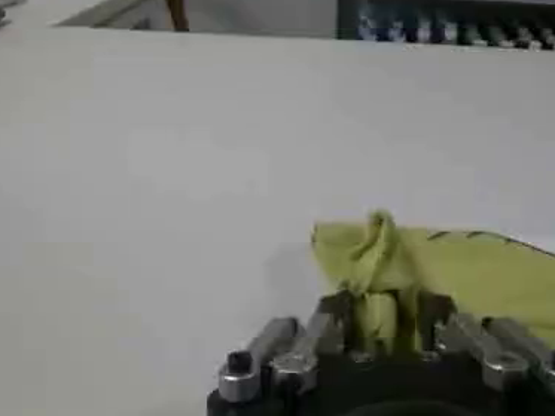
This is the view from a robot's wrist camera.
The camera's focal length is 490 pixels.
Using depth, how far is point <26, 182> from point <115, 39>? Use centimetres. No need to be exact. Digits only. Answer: 29
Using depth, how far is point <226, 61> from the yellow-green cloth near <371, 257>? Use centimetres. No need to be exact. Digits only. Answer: 34
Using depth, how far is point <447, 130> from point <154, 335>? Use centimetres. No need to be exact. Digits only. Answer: 27
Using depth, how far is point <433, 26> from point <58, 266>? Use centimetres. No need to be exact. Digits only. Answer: 128
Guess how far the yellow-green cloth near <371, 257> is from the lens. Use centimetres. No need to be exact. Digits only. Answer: 23
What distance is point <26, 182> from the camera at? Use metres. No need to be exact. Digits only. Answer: 0.34
